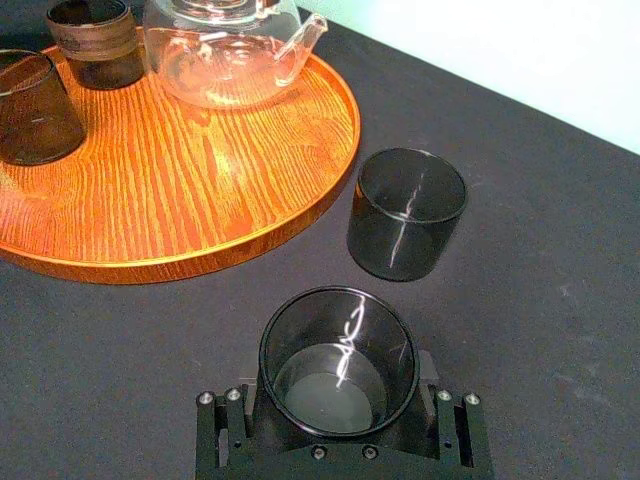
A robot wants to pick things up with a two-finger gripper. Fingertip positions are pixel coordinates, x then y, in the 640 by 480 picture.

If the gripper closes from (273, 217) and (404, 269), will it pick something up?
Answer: No

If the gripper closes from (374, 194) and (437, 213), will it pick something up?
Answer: No

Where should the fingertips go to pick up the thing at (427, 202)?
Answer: [[338, 194], [470, 233]]

